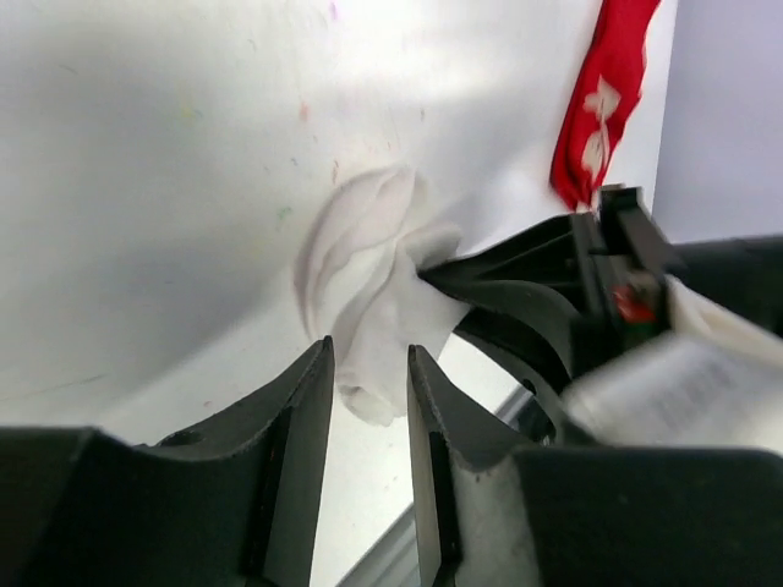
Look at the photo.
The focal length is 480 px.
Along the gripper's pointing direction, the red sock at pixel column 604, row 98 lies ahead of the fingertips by 27.9 cm.
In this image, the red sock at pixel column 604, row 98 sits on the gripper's right.
